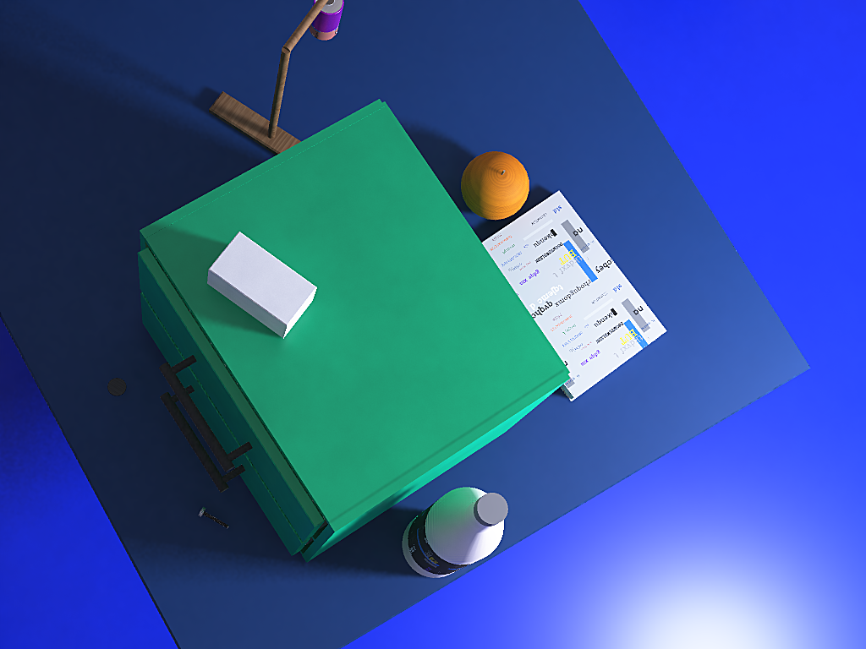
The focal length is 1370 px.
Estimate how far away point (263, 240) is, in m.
1.349
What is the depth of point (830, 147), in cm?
255.0
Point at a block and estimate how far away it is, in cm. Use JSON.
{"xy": [260, 285], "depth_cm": 128.8}
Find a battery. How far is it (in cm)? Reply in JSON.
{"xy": [327, 20], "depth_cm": 150.9}
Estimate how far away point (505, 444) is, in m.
1.631
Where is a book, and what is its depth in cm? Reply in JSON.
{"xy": [573, 291], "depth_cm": 168.1}
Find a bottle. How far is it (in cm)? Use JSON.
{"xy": [455, 531], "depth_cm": 136.9}
